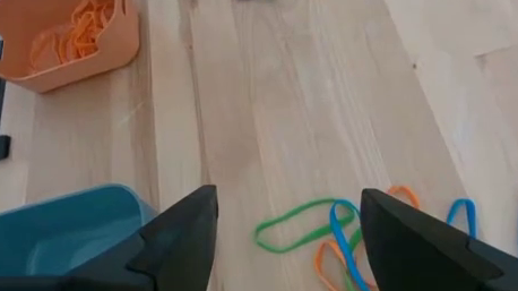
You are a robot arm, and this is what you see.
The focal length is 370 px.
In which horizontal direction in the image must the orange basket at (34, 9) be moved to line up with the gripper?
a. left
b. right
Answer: b.
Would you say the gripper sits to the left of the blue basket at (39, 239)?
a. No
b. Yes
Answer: a.
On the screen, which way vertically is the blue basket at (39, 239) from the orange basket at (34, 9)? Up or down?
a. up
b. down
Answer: b.
